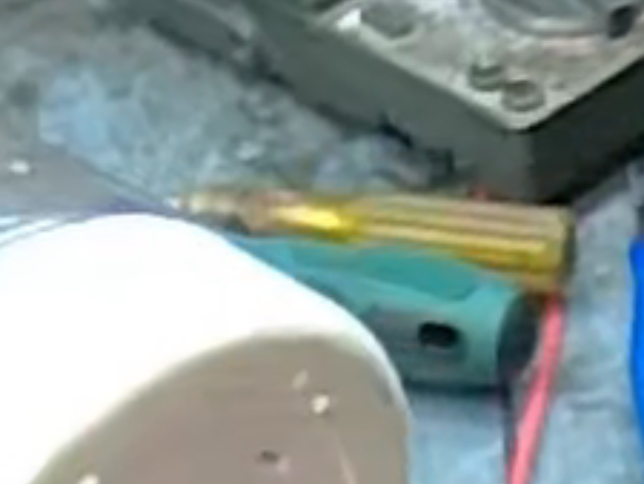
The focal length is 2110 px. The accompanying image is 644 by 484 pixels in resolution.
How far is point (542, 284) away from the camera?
0.52 meters

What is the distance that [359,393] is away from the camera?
1.262 ft

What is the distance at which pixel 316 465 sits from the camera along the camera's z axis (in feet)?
1.26

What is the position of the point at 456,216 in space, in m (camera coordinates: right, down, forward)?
(0.034, -0.007, 0.538)

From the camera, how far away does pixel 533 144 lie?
536 mm

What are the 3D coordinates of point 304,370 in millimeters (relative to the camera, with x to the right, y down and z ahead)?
(-3, 22, 365)

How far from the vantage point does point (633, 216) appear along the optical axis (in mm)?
557

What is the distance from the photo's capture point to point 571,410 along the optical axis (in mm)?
511

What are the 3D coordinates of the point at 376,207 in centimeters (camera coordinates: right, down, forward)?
(1.4, -0.9, 54.6)

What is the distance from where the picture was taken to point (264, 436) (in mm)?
370

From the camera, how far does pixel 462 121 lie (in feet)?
1.80

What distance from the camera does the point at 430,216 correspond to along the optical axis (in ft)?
1.77
